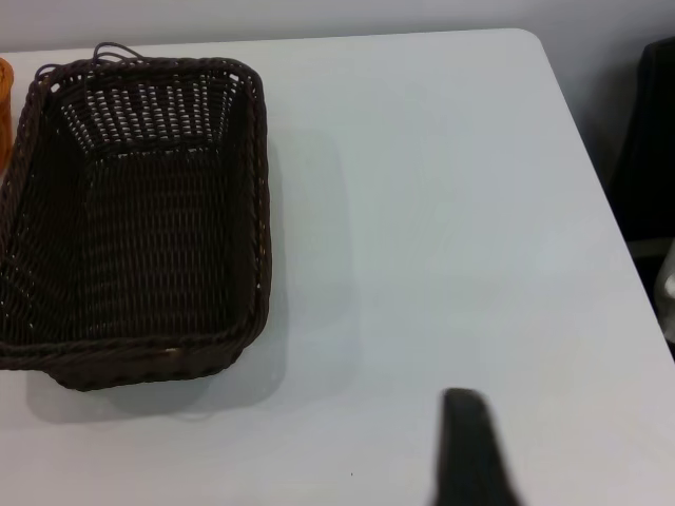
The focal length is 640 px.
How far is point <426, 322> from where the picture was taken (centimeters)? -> Looks like 53.2 cm.
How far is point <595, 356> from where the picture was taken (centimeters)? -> Looks like 51.3 cm.
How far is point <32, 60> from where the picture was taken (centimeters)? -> Looks like 75.0 cm.
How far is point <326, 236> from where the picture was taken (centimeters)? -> Looks like 58.4 cm.
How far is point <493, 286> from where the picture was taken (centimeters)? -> Looks like 55.1 cm.
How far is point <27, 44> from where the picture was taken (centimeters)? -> Looks like 76.9 cm.
